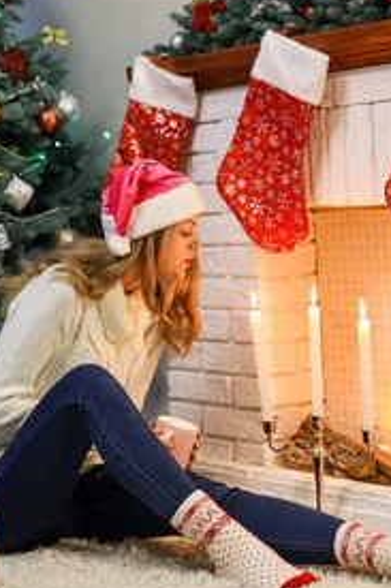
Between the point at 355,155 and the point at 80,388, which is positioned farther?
the point at 355,155

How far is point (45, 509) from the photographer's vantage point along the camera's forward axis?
257 centimetres

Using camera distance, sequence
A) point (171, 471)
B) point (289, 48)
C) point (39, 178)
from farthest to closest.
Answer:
point (39, 178) > point (289, 48) > point (171, 471)

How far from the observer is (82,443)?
2.46 m

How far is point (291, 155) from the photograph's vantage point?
9.74ft

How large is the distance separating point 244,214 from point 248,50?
40 centimetres

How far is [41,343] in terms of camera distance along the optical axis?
257 centimetres

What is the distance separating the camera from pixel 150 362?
279 cm

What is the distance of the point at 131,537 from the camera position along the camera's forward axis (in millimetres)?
2783

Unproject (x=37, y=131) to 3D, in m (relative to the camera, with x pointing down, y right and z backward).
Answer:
(-0.46, -0.45, -3.59)

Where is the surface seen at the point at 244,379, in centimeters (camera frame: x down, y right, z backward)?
(21, 12, -319)

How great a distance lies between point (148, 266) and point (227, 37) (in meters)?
0.77

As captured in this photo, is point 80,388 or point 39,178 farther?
point 39,178

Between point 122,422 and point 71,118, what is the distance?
64.1 inches

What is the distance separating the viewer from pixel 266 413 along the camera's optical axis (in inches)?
115

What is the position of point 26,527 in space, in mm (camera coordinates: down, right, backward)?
(461, -337, -2594)

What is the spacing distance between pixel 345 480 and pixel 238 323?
0.47m

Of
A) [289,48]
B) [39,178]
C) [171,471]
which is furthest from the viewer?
[39,178]

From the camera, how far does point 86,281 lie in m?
2.62

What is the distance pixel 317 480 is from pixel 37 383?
618mm

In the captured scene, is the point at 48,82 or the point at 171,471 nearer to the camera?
the point at 171,471

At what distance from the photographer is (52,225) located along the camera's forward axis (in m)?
3.58

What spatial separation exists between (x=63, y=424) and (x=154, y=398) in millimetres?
1540
